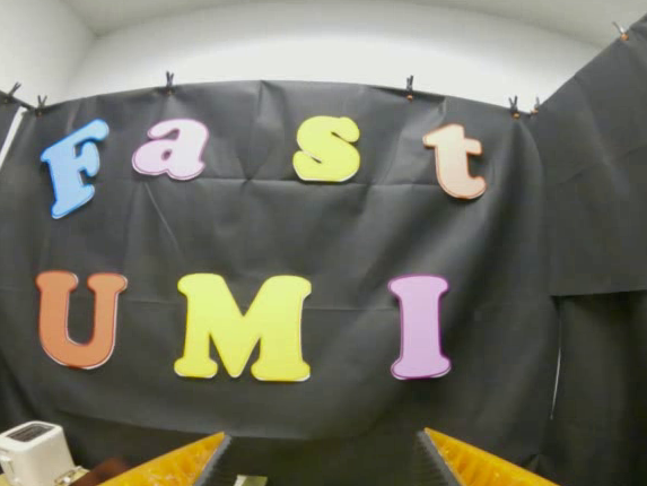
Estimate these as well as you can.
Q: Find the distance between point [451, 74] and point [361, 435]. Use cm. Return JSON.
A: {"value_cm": 136.4}
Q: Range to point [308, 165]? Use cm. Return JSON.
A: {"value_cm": 97.8}
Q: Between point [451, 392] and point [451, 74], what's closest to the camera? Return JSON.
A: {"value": "point [451, 392]"}
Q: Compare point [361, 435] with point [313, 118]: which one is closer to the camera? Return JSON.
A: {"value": "point [361, 435]"}
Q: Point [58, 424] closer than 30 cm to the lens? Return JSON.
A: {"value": false}
